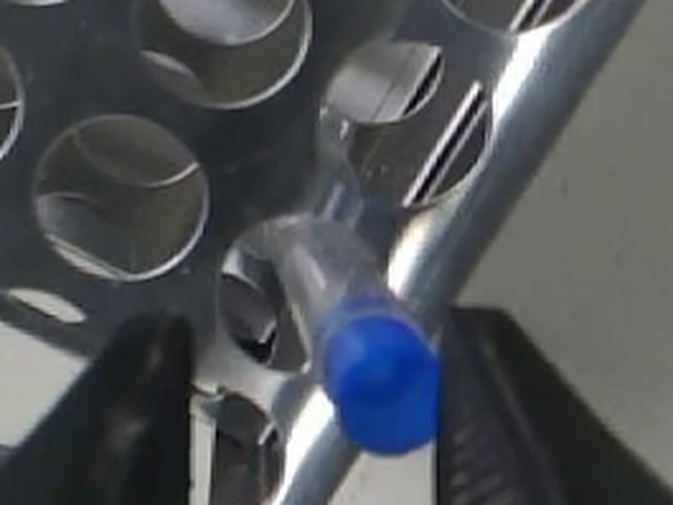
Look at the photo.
The range from the camera to the spot at [168, 465] is 11 cm.
The camera is separated from the spot at [46, 473] by 9 cm.
In camera coordinates, the spot at [87, 326] has a depth of 16 cm.
The direct distance between the spot at [168, 465] and the spot at [87, 326] works out to 6 cm.
The camera is separated from the spot at [16, 118] by 15 cm.
The depth of the spot at [125, 310] is 16 cm.
